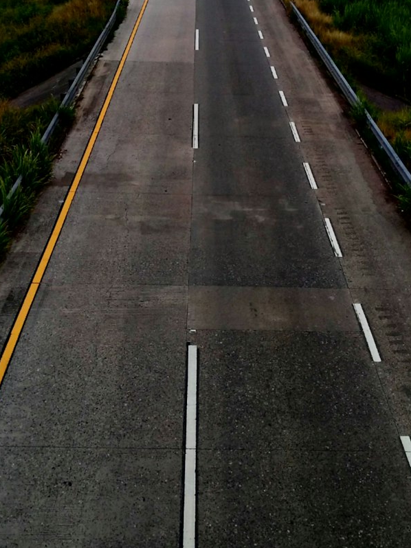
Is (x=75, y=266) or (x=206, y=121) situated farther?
(x=206, y=121)

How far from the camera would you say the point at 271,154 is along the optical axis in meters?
14.8

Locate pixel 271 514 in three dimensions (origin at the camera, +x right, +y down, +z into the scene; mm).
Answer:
(811, 2955, 6973)

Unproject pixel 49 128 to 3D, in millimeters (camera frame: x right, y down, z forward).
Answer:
(-4464, -4187, 14589)

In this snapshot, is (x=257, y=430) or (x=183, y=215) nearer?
(x=257, y=430)

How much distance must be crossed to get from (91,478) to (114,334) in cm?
260

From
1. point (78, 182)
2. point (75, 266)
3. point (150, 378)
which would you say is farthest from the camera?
point (78, 182)

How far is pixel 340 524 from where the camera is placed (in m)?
6.92

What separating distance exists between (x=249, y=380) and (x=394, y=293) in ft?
12.2

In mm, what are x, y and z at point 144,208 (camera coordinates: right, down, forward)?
(-1459, -1588, 12446)

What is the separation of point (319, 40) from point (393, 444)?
19.8m

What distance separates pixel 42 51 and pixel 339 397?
777 inches

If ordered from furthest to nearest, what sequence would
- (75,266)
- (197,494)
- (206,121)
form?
(206,121) → (75,266) → (197,494)

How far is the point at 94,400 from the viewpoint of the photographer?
8211mm

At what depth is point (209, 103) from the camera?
694 inches

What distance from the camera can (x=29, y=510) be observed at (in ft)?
22.6

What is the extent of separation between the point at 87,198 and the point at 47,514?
24.9ft

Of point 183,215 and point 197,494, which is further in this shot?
point 183,215

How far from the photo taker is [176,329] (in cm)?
939

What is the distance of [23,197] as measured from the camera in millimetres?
12126

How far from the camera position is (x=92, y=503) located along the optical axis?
6.98 meters

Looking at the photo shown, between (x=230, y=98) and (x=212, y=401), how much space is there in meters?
12.8

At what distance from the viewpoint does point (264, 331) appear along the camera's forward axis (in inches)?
371
